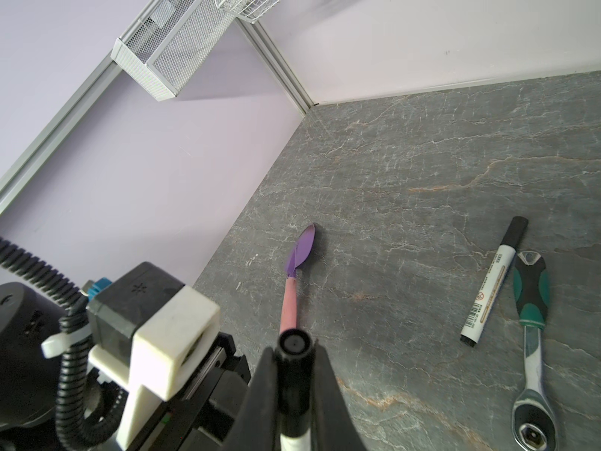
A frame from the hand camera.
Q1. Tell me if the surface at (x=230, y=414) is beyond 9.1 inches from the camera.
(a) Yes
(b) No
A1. b

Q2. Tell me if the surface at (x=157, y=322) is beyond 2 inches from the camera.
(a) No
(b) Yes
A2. b

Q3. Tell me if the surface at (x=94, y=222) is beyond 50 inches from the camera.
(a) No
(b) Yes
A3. a

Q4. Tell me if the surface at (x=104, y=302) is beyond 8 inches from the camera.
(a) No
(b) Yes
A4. a

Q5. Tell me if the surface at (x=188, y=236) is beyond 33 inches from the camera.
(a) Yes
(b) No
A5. b

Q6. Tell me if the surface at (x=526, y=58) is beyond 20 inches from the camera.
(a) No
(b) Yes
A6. a

